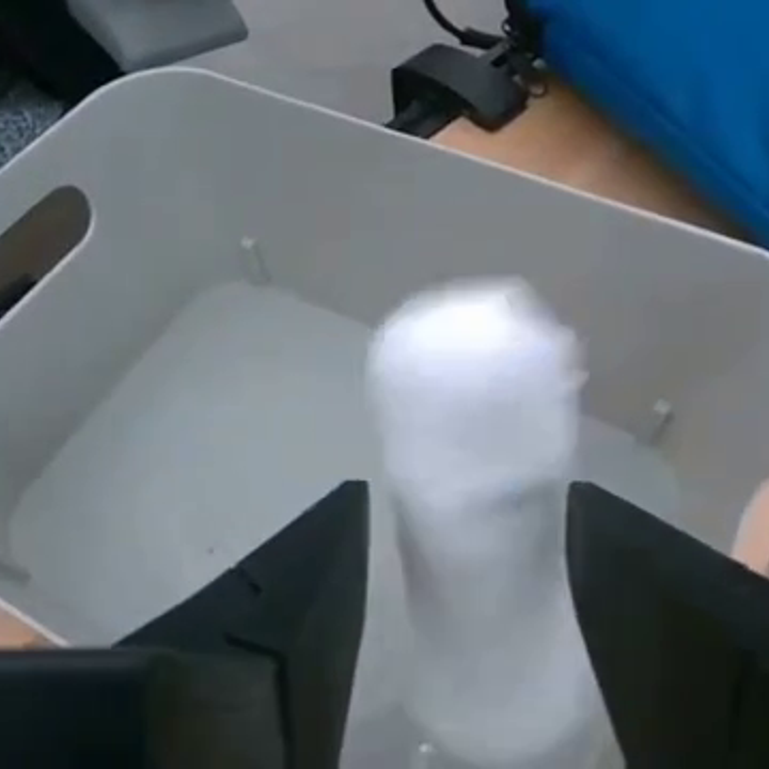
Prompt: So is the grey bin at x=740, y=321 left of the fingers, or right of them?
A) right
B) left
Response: A) right

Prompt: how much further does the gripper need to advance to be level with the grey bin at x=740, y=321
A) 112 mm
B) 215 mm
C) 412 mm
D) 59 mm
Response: D) 59 mm

